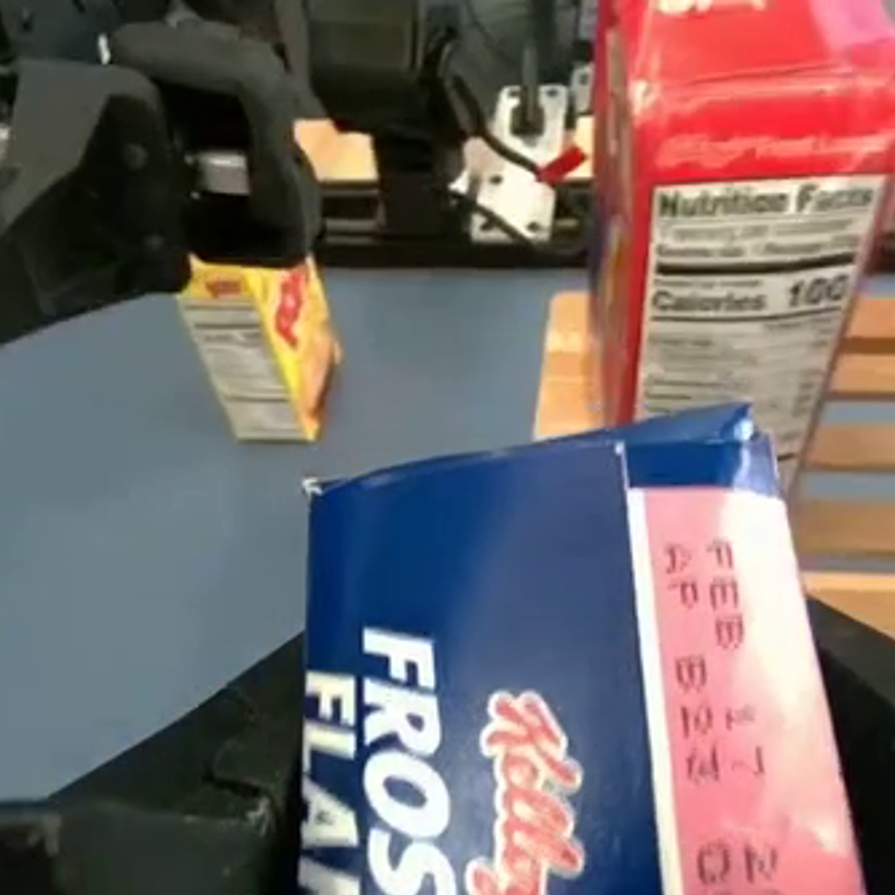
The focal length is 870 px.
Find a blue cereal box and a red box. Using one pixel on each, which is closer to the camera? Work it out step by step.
Blue cereal box: pixel (577, 802), depth ~ 5.5 cm
Red box: pixel (754, 92), depth ~ 12.4 cm
Comparison: 5.5 < 12.4
Closer: blue cereal box
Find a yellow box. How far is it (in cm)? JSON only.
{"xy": [255, 309], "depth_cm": 40.6}
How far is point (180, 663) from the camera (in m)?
0.401
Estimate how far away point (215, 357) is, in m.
0.432
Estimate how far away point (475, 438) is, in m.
0.475
